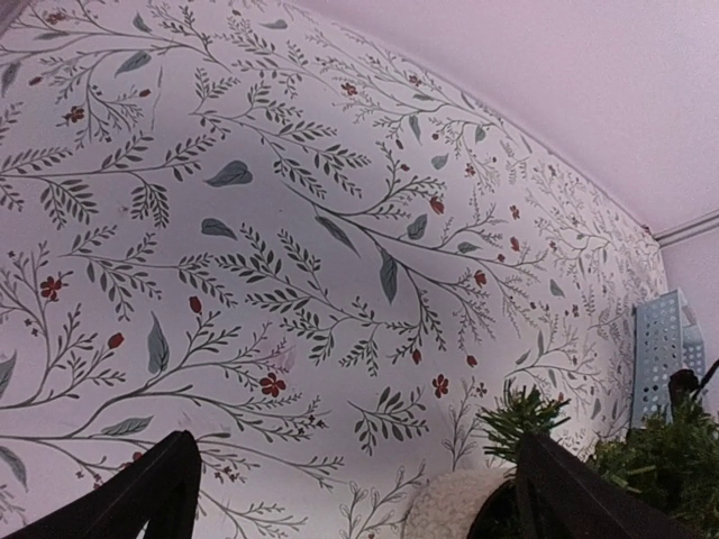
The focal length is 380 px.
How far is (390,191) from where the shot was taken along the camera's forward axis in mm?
300

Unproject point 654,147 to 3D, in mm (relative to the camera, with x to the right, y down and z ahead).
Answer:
(477, -187, 465)

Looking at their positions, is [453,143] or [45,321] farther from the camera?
[453,143]

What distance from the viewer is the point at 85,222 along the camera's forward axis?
0.593ft

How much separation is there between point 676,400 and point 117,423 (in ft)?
1.541

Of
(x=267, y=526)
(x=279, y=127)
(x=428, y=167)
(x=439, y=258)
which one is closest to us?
(x=267, y=526)

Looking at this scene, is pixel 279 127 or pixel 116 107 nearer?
pixel 116 107

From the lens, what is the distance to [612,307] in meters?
0.462

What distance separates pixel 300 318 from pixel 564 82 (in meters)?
0.426

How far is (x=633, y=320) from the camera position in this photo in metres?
0.495

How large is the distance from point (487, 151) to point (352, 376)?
288 mm

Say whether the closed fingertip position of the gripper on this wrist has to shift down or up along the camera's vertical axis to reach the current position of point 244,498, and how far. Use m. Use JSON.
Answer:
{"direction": "down", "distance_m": 0.080}

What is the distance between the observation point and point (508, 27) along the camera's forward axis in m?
0.337

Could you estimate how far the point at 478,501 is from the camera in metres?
0.185

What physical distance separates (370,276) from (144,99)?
20.2 centimetres

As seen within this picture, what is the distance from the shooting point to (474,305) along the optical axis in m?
0.312

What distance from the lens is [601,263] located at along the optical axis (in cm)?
47.4

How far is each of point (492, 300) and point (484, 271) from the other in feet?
0.089

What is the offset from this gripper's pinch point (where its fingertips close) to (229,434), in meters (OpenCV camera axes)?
(-0.071, 0.042, 0.097)

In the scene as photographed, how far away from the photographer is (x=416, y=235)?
0.986ft

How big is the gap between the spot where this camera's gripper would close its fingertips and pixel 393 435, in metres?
0.162

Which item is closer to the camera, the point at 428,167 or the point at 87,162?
the point at 87,162

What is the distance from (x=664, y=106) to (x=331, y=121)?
0.473 metres

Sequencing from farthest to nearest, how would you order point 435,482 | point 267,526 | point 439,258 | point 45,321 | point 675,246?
point 675,246 → point 439,258 → point 435,482 → point 267,526 → point 45,321

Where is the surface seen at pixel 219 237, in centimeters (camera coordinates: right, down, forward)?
(-8.2, -1.6, 22.1)

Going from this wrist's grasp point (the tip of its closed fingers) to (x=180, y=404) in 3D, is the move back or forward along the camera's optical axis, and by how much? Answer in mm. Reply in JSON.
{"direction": "forward", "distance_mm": 89}

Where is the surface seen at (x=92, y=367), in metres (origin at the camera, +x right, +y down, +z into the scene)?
(-0.138, 0.054, 0.164)
